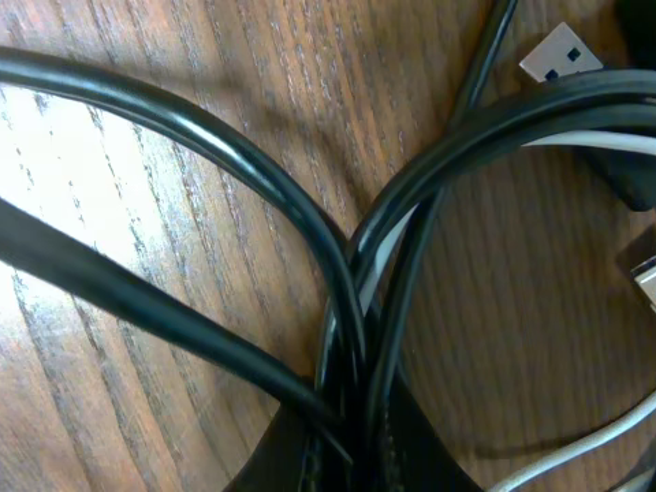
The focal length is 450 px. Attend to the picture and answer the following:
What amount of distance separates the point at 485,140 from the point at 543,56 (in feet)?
0.088

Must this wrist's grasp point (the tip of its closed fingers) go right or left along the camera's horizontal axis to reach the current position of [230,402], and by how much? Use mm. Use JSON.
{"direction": "left", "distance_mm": 25}

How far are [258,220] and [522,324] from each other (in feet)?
0.215

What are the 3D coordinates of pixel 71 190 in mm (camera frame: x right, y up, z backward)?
(-47, 10, -84)

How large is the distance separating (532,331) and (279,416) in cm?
6.4

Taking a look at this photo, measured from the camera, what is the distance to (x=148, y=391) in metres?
0.094

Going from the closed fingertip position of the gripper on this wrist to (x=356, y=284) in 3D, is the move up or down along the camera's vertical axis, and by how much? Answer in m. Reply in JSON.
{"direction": "up", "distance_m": 0.027}

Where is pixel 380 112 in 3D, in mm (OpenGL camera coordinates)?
(11, 27, -88)

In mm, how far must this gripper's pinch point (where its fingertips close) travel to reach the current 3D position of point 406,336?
20

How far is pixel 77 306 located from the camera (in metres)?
0.088

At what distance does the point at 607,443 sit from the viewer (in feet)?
0.374

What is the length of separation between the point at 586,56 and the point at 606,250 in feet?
0.144

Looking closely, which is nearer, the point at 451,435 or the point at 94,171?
the point at 94,171

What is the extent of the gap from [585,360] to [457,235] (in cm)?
4.8

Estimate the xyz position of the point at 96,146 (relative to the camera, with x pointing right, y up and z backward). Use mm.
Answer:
(-42, 18, -82)

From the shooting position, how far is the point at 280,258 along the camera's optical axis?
9.2cm

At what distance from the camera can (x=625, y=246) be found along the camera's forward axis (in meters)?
0.101

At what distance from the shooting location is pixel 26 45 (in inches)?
3.04

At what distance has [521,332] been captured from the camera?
103 millimetres

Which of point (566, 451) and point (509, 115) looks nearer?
point (509, 115)

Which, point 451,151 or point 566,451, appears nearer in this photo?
point 451,151

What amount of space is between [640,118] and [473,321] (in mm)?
53

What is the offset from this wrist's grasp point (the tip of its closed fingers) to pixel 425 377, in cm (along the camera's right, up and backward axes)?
(1.9, 0.3, -0.7)

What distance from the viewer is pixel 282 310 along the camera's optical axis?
94 mm

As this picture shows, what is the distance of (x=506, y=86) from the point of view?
3.53 inches
